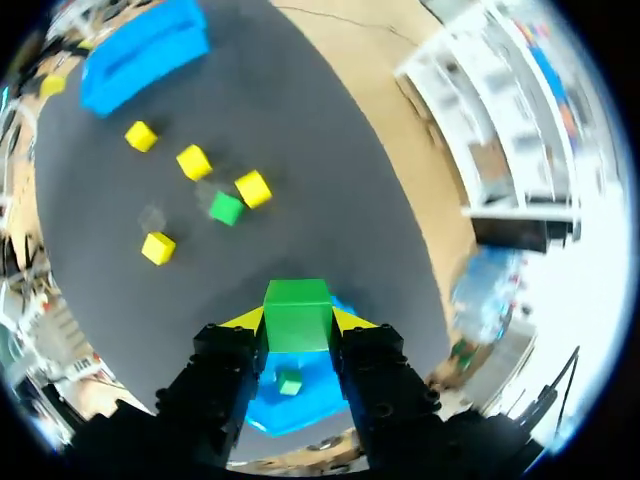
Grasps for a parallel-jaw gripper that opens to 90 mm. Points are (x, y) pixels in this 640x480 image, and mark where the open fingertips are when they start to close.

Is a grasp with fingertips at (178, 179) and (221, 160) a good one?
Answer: Yes

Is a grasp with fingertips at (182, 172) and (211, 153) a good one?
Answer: Yes

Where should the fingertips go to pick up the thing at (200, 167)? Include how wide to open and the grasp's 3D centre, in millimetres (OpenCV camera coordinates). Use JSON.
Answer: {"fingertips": [[181, 176], [214, 153]], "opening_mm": 54, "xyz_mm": [-143, -89, 239]}

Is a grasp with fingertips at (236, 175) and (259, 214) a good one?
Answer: Yes

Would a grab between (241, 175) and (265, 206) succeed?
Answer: Yes

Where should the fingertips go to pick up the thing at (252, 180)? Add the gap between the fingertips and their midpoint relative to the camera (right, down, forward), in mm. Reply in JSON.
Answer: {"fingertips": [[244, 162], [265, 220]], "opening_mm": 80, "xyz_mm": [-66, -53, 256]}

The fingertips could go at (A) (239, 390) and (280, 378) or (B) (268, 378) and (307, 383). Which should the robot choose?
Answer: B

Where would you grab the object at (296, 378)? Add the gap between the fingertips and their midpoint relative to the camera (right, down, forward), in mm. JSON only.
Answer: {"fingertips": [[272, 378], [303, 384]], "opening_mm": 55, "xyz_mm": [-31, 247, 287]}

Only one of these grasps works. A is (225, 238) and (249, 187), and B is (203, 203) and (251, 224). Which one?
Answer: B

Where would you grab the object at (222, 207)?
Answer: [[211, 200], [247, 218]]

